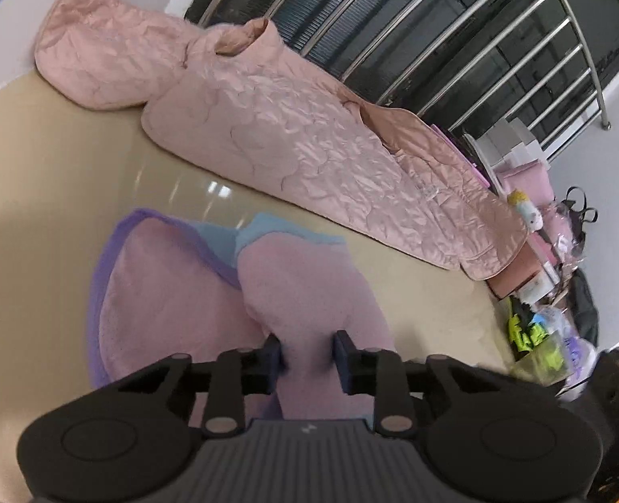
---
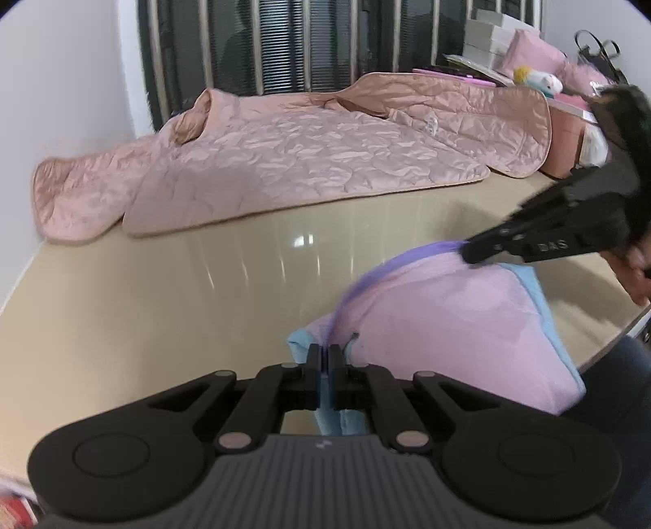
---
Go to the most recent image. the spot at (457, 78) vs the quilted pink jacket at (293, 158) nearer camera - the quilted pink jacket at (293, 158)
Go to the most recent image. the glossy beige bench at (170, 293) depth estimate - 23 centimeters
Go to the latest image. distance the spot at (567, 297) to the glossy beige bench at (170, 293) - 35 centimeters
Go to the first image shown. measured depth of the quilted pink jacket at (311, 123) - 47 centimeters
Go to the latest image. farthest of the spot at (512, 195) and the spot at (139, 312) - the spot at (512, 195)
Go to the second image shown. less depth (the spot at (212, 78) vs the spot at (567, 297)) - the spot at (567, 297)
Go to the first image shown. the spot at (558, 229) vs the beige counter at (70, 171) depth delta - 53 centimeters
